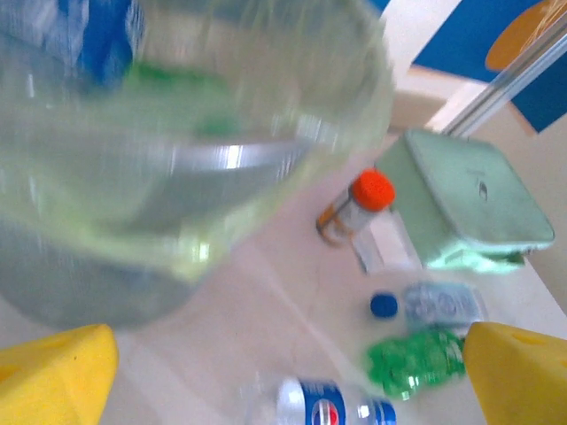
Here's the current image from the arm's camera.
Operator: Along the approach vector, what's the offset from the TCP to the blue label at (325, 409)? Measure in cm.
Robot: approx. 12.7 cm
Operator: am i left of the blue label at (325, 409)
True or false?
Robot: true
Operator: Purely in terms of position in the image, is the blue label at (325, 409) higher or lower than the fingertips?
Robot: lower
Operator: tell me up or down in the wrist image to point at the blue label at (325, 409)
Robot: down
